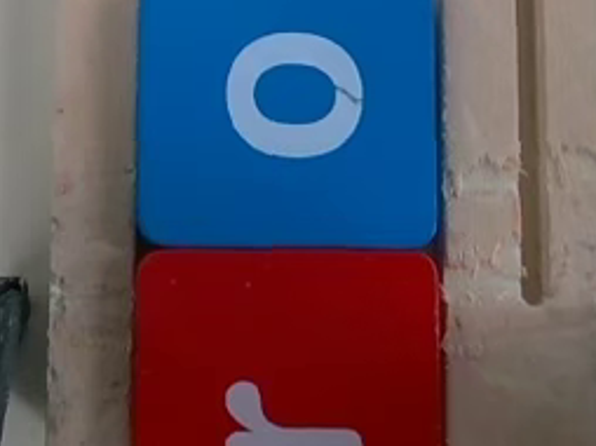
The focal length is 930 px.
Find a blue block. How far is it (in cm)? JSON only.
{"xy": [285, 66], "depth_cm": 9.7}
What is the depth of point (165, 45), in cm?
9.7
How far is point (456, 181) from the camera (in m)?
0.101
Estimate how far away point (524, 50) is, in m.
0.106
